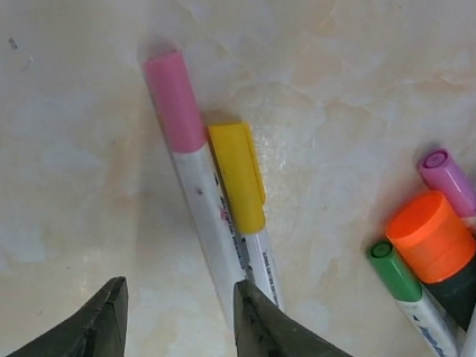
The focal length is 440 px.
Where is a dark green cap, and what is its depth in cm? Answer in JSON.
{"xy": [394, 273], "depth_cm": 18.2}
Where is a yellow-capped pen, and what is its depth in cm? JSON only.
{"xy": [232, 142], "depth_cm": 14.6}
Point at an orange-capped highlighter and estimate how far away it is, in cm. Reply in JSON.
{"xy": [432, 239], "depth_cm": 16.9}
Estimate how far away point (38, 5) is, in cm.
12.7
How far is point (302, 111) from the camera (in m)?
0.155
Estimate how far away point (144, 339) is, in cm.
18.6
